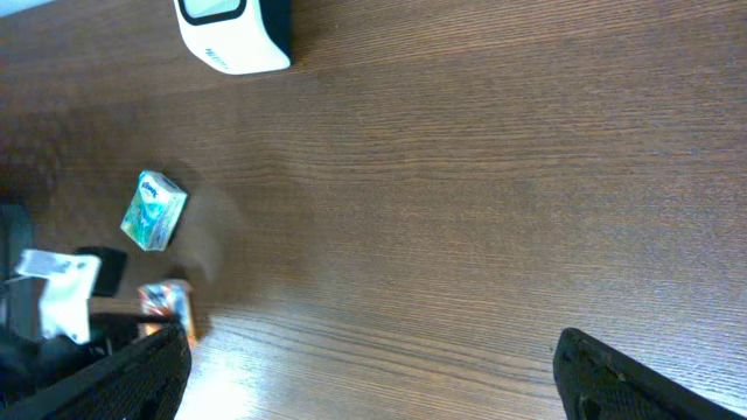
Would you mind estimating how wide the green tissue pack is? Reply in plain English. The width of the green tissue pack is 5.4 cm.
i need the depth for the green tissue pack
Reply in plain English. The green tissue pack appears at a camera distance of 40.7 cm.
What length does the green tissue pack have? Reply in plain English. The estimate for the length of the green tissue pack is 7.8 cm.
